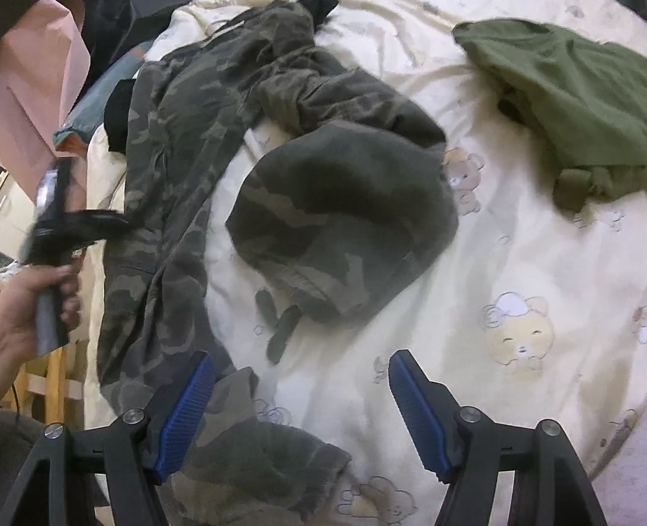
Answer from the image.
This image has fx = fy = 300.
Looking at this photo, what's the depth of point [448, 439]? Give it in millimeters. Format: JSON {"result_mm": 66}
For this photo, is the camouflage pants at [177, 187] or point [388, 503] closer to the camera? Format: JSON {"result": "point [388, 503]"}
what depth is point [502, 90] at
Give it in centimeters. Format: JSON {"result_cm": 24.2}
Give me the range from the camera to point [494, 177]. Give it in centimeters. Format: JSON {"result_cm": 23.3}
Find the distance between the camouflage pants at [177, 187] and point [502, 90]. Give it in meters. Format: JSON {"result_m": 0.413}
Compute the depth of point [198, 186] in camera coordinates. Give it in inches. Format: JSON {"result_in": 14.0}
